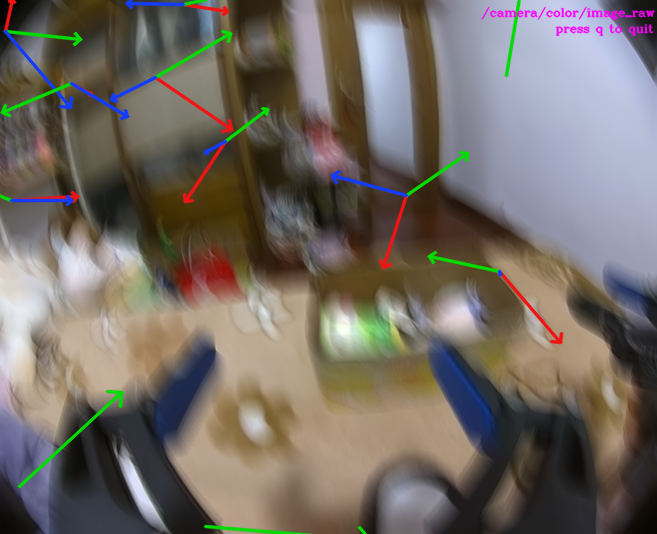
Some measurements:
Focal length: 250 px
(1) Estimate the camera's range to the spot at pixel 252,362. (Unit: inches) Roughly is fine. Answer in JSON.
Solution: {"estimate_in": 14}
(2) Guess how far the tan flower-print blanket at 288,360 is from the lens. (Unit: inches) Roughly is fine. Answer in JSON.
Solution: {"estimate_in": 14}
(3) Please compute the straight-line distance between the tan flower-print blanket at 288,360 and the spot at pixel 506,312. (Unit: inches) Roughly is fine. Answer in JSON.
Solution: {"estimate_in": 12}
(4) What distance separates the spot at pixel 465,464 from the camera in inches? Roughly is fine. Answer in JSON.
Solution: {"estimate_in": 7}
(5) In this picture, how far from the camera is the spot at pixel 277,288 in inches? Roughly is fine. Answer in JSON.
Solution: {"estimate_in": 19}
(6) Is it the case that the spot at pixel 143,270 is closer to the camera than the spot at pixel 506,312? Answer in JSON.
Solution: {"estimate": false}
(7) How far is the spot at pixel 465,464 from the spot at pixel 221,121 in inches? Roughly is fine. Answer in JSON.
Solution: {"estimate_in": 56}
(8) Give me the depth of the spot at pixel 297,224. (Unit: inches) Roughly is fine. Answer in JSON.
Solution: {"estimate_in": 51}
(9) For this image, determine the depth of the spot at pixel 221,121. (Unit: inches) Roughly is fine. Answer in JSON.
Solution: {"estimate_in": 40}
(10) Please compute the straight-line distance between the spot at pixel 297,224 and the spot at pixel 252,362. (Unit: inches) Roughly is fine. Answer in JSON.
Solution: {"estimate_in": 40}
